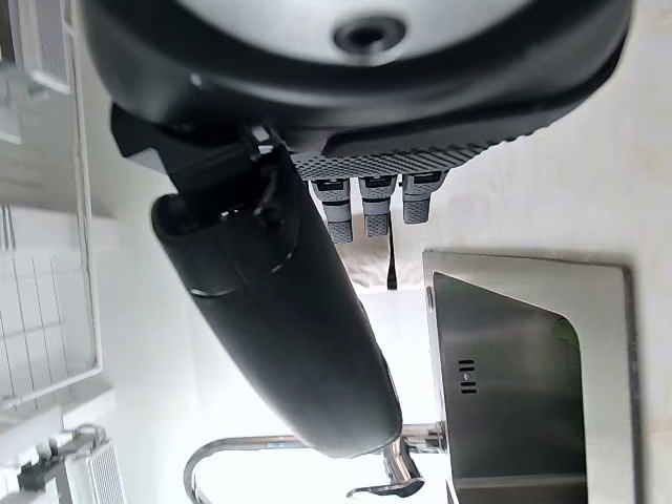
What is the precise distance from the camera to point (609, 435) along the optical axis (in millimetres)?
116

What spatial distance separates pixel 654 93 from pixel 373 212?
11.9cm

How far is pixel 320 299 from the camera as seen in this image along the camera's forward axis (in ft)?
0.213

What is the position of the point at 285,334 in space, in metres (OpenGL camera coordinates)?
(-0.011, -0.015, -0.066)

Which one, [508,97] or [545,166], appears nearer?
[508,97]

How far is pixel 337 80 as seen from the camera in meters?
0.046

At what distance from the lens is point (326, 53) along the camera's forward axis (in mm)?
44

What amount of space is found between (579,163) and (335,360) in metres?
0.131

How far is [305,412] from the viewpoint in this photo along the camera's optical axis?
0.251 ft

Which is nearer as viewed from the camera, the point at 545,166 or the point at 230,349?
the point at 230,349

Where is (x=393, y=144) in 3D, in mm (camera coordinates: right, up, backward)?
(12, 24, -63)

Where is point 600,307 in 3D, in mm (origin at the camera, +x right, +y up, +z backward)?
(101, -17, -121)

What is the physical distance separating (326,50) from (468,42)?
2.0 cm

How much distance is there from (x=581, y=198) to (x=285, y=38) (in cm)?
13.8

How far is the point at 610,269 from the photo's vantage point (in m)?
0.116

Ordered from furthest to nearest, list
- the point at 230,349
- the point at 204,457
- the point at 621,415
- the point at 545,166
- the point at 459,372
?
the point at 204,457
the point at 459,372
the point at 545,166
the point at 621,415
the point at 230,349

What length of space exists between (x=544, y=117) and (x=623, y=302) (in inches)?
3.61

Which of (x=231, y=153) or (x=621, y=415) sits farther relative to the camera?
(x=621, y=415)

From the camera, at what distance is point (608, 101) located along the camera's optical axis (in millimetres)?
111

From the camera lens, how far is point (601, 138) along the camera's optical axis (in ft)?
0.380

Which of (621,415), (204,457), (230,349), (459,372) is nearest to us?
(230,349)

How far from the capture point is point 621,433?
0.363 ft

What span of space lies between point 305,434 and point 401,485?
1.416ft
